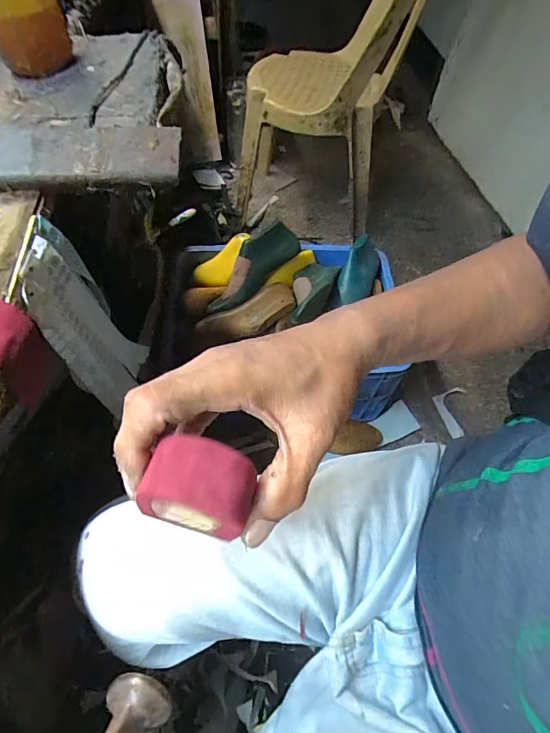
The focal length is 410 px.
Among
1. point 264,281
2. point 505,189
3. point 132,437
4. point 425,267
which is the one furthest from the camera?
point 505,189

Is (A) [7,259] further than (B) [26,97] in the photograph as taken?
No

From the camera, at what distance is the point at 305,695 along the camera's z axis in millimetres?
344

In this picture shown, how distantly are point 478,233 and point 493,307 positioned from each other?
1550 millimetres

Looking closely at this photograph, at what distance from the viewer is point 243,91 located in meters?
1.445

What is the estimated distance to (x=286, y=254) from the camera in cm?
95.1

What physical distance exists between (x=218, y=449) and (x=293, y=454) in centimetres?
4.3

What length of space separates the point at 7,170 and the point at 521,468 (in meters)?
0.473

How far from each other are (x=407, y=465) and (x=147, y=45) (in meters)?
0.579

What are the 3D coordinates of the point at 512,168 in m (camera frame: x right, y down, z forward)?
(0.964, -0.803, 1.666)

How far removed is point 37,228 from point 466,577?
1.365 feet

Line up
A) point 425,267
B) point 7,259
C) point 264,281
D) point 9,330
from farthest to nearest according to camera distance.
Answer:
1. point 425,267
2. point 264,281
3. point 7,259
4. point 9,330

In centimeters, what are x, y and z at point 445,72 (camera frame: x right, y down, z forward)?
(82.9, -142.8, 198.7)

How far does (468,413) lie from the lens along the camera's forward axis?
1113mm

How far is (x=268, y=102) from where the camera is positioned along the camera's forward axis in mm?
1096

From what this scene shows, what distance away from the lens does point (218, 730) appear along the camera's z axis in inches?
26.11

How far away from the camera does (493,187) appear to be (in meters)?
1.665

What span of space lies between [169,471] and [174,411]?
0.028 meters

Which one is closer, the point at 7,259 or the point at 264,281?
the point at 7,259

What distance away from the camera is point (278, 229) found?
0.952 m

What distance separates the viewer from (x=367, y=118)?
3.816 feet

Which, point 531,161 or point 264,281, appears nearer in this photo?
point 264,281

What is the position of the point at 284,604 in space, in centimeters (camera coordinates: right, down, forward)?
(0.7, 17.8, 30.6)
